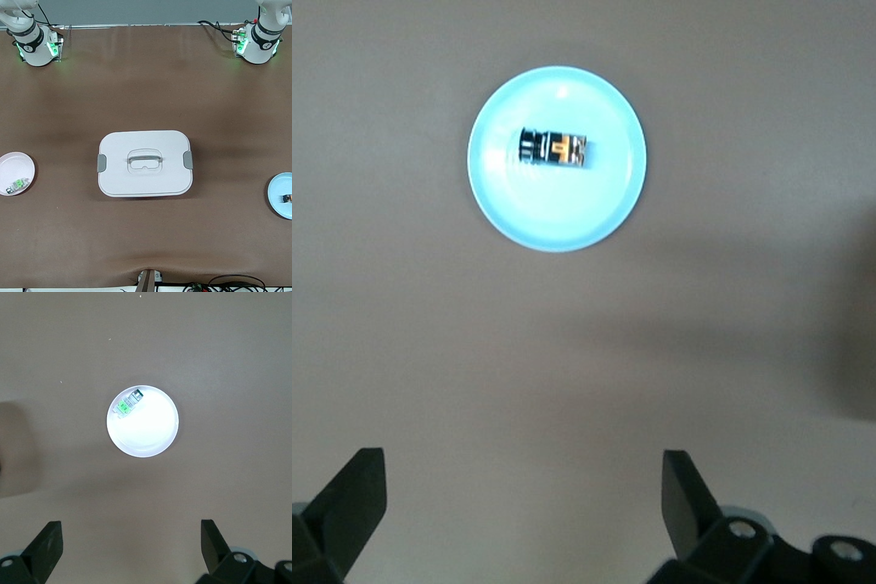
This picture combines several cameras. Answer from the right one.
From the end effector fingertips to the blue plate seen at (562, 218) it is 38 centimetres.
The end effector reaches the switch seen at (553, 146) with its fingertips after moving 1 centimetre to the right, 18 centimetres up and 32 centimetres forward.
